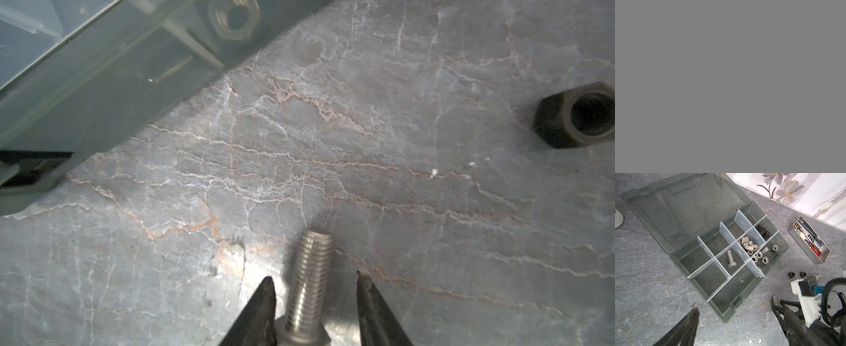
Left/right offset of the grey organizer box @ <689, 210> with respect to the end effector?
Answer: left: 15.5cm
For the silver screw @ <730, 260>, what's the left/right correction for the gripper?
Answer: left: 2.8cm
Up or down, in the image from the gripper's camera, to point the fingers at the grey organizer box @ <689, 210>?
Answer: up
Ignoring left-right and up-down, how far ahead of the fingers along the gripper's pointing direction is the grey organizer box @ <689, 210>?
Answer: about 26.9cm
gripper pushed 27cm where it points... still short of the silver screw @ <730, 260>? Return a boolean.
Answer: false
